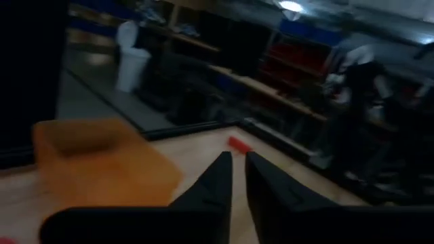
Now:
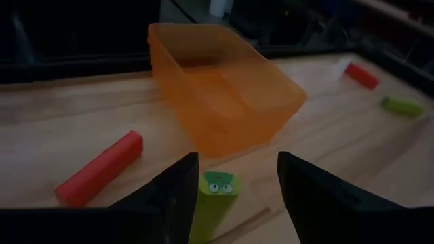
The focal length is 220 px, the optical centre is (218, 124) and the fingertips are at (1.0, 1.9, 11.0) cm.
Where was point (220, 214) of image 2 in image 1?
out of view
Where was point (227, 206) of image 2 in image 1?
out of view
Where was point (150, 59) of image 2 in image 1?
[34, 155]
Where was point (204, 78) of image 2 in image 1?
[97, 164]
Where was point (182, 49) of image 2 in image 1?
[73, 140]
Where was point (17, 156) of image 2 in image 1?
out of view
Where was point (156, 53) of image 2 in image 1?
[43, 149]
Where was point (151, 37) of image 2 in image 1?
[36, 135]
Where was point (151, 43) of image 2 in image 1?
[36, 140]
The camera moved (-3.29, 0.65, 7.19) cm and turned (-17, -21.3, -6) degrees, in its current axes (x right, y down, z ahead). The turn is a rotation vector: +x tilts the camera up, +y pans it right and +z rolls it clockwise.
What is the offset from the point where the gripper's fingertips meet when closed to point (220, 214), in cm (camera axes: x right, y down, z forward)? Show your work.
Match in image 1: out of view, so can't triangulate
Depth by eye ~ 14.3 cm
Right of the camera = (x - centre x) * depth / focal length = (220 - 218) * 14.3 / 220 = 0.1 cm
Down from the camera = (y - centre y) * depth / focal length = (214 - 124) * 14.3 / 220 = 5.8 cm
Offset = (right, down, depth) - fingertips = (0.1, 5.8, 14.3) - (1.0, 1.9, 11.0) = (-0.9, 3.9, 3.3) cm
Between the fingers? no
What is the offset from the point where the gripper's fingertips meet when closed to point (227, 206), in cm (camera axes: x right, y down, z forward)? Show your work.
Match in image 1: out of view, so can't triangulate
Depth by eye ~ 13.6 cm
Right of the camera = (x - centre x) * depth / focal length = (227 - 218) * 13.6 / 220 = 0.6 cm
Down from the camera = (y - centre y) * depth / focal length = (206 - 124) * 13.6 / 220 = 5.1 cm
Offset = (right, down, depth) - fingertips = (0.6, 5.1, 13.6) - (1.0, 1.9, 11.0) = (-0.4, 3.2, 2.6) cm
Between the fingers? no
